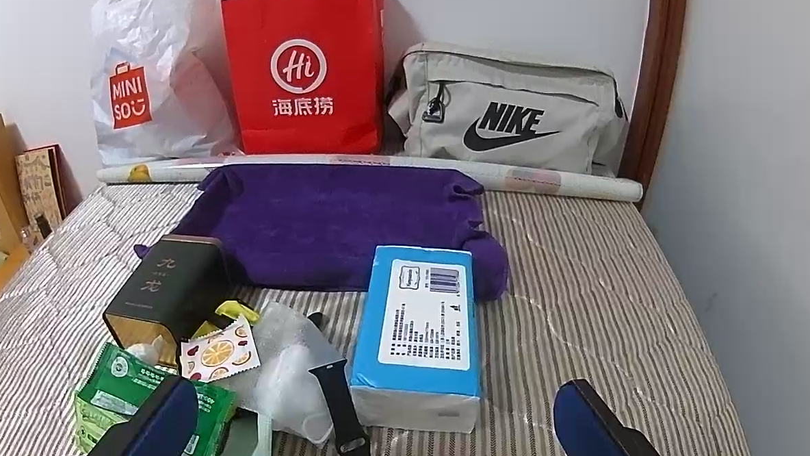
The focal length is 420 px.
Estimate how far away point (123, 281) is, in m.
0.44
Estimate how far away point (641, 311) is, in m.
0.40
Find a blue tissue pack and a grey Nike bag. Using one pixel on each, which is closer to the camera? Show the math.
Blue tissue pack: at (415, 366), depth: about 28.0 cm
Grey Nike bag: at (461, 103), depth: about 56.4 cm
Comparison: 28.0 < 56.4
Closer: blue tissue pack
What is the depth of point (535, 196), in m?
0.57
